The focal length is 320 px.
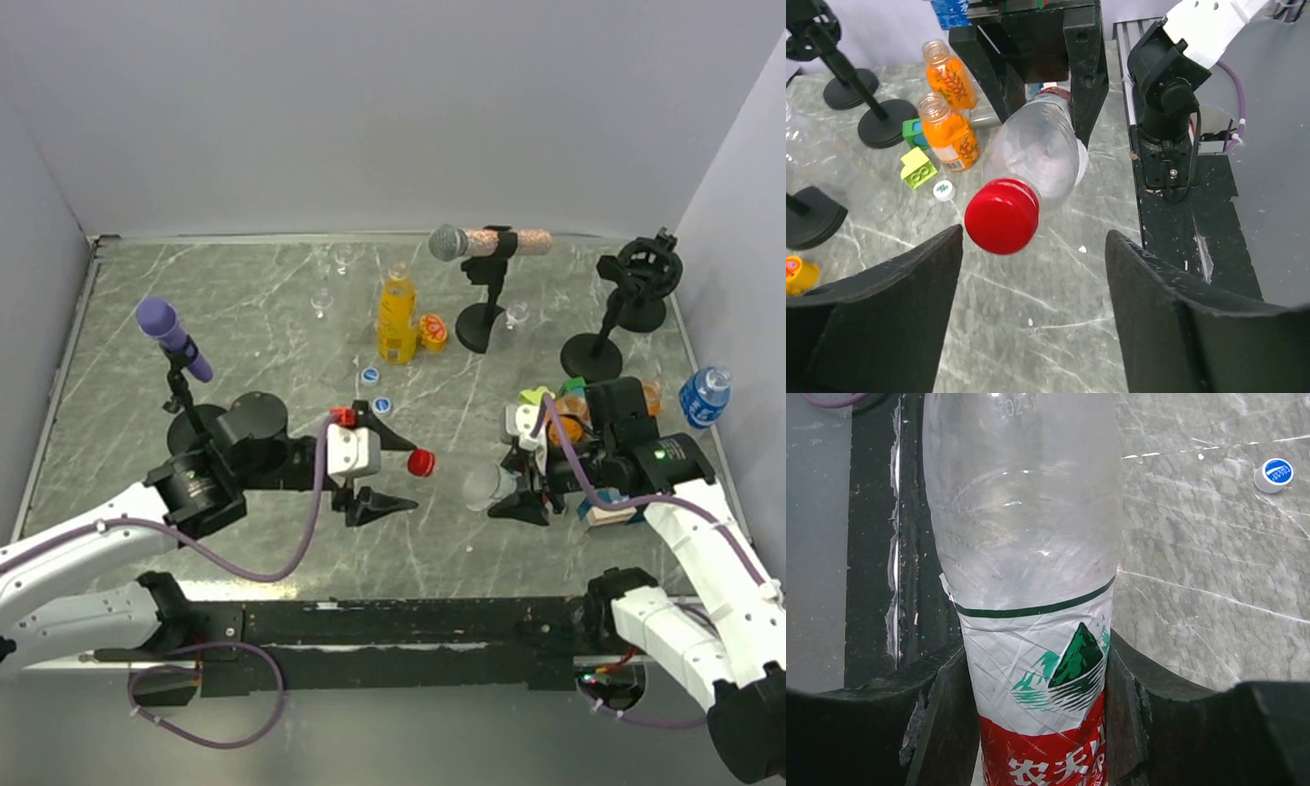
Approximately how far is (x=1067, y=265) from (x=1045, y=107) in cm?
23.5

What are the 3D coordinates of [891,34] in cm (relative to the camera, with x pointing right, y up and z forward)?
(-32.3, 34.0, 65.8)

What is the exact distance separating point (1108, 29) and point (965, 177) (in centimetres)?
42.1

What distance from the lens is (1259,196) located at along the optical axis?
1.304 ft

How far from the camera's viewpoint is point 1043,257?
15.81 inches

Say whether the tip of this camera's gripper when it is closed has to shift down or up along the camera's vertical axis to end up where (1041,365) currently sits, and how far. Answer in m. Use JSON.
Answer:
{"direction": "down", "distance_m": 0.160}

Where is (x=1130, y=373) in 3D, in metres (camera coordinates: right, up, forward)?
(0.027, -0.056, 0.102)

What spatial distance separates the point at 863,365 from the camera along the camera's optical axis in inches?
2.73

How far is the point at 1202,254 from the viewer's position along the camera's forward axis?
0.371m

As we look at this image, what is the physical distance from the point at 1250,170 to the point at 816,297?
1.563 ft

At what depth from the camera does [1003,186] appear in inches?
5.48

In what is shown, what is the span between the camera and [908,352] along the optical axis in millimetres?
91

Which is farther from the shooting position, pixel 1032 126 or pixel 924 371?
pixel 1032 126

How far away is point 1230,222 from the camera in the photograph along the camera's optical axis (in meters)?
0.386

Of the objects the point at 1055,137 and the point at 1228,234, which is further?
the point at 1228,234

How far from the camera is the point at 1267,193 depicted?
0.399 m

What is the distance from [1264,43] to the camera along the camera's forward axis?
21.27 inches

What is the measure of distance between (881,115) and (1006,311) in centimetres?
40.3

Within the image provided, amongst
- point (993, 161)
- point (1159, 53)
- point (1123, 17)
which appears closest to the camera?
point (993, 161)

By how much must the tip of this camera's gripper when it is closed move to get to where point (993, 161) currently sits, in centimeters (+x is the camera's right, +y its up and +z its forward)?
(-2.4, 3.8, 2.8)

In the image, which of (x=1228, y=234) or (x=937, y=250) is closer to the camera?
(x=937, y=250)

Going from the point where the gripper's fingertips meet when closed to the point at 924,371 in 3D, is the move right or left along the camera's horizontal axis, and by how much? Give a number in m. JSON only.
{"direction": "left", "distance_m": 0.034}

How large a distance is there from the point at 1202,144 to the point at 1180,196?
0.316 ft

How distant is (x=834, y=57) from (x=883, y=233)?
0.847ft

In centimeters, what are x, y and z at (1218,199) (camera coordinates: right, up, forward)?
(21.6, -0.2, 40.3)

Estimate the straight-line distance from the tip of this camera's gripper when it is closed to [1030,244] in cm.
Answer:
26.7

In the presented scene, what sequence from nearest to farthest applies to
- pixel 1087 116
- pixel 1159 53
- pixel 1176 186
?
pixel 1087 116 → pixel 1159 53 → pixel 1176 186
